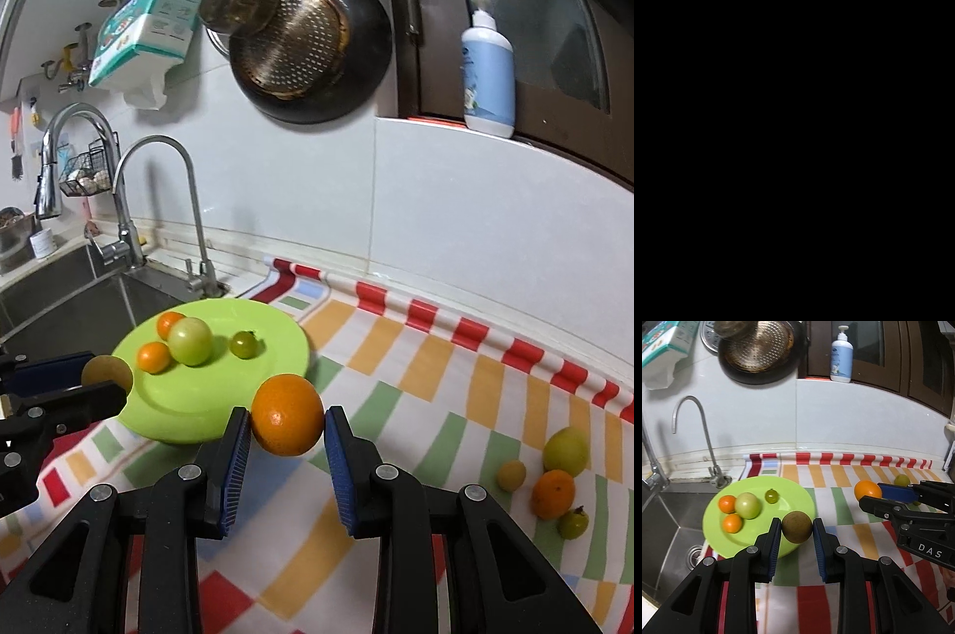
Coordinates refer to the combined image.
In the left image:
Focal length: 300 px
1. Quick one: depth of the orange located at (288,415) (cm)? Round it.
11 centimetres
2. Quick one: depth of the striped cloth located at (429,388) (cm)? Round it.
28 centimetres
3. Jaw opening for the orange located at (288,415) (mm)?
29 millimetres
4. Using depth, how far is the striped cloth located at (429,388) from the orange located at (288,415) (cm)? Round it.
22 centimetres
